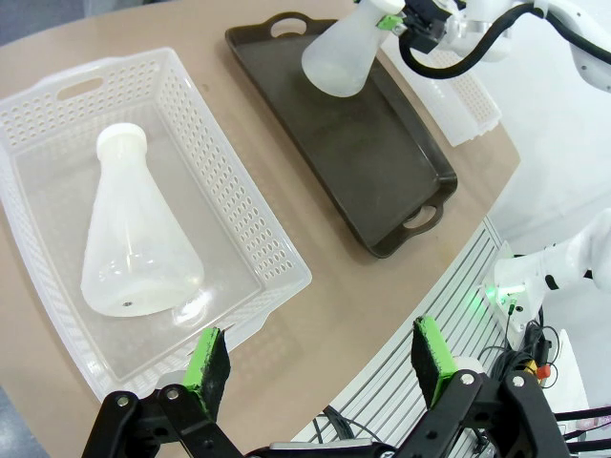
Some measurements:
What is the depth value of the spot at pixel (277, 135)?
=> 0.443 m
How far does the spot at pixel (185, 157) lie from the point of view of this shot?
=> 0.366 m
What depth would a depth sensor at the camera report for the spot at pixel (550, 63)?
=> 1.012 m
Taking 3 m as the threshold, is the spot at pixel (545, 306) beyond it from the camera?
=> no
